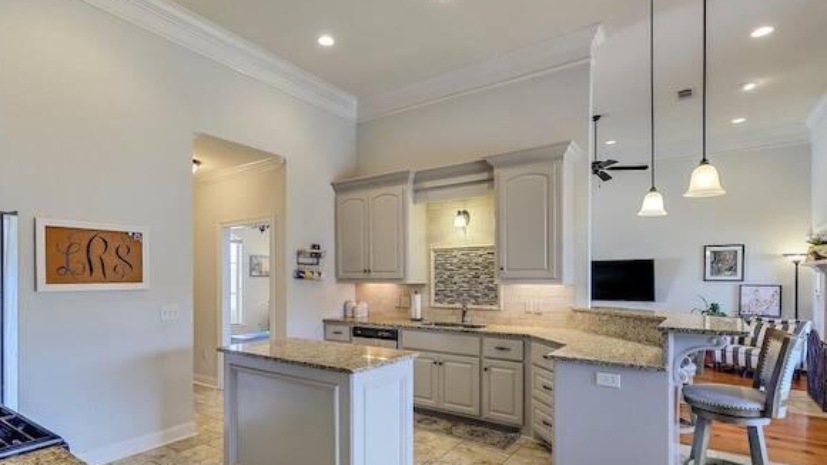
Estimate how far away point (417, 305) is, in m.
4.949
